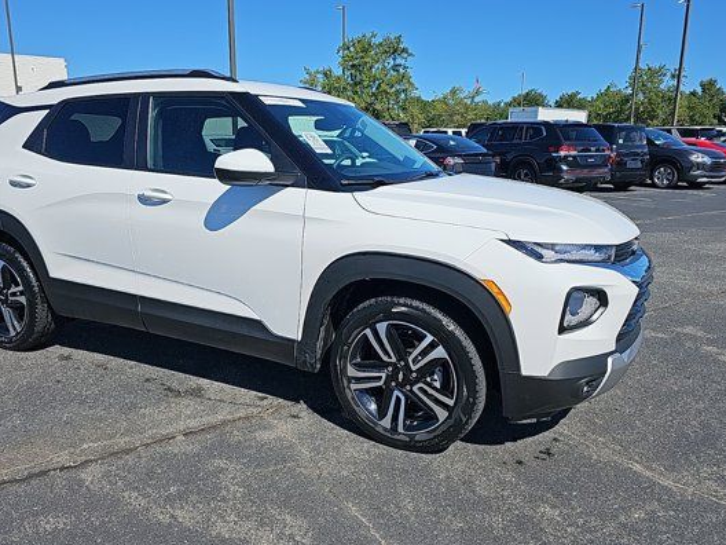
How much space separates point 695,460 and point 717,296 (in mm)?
3718

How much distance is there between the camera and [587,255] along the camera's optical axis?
2819mm

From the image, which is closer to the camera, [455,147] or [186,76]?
[186,76]

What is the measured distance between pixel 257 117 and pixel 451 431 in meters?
1.90

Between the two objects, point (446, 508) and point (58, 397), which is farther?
point (58, 397)

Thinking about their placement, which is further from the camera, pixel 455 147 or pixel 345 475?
pixel 455 147

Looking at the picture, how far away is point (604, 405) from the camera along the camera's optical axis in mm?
3774

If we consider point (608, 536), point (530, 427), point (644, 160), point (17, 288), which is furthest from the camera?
point (644, 160)

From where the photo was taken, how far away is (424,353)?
3.02 metres

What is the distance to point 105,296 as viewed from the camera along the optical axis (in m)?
3.81

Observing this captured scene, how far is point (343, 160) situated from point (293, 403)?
1424 mm

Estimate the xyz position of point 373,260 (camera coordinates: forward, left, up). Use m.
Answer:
(2.96, -0.05, 0.05)

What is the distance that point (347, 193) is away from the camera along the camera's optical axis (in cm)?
309

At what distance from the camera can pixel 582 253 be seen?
9.21ft

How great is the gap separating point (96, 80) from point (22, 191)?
853 mm

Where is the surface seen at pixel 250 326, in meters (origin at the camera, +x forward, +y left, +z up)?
(3.37, 0.60, -0.29)

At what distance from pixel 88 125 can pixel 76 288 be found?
1007 millimetres

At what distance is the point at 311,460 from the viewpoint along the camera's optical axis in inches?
120

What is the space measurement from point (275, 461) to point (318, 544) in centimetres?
65

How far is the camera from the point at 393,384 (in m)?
3.12

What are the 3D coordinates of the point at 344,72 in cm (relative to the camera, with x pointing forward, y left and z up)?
(3713, 110, 1168)

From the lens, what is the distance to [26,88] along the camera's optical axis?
59.7 metres

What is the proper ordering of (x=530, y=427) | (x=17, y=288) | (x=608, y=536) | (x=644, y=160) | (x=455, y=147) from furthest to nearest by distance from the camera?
1. (x=644, y=160)
2. (x=455, y=147)
3. (x=17, y=288)
4. (x=530, y=427)
5. (x=608, y=536)
